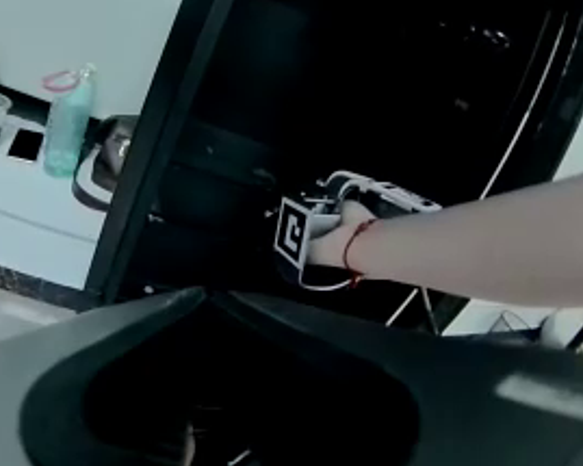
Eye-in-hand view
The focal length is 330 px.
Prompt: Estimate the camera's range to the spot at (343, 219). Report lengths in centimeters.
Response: 31.7 cm.

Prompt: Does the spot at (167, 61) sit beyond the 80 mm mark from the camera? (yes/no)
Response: Yes.

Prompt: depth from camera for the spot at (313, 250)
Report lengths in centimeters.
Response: 31.7 cm.

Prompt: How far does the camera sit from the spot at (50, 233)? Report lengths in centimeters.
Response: 64.1 cm.

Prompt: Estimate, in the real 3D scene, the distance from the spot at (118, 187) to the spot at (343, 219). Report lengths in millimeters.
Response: 207 mm.

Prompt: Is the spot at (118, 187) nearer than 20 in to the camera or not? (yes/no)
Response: Yes.

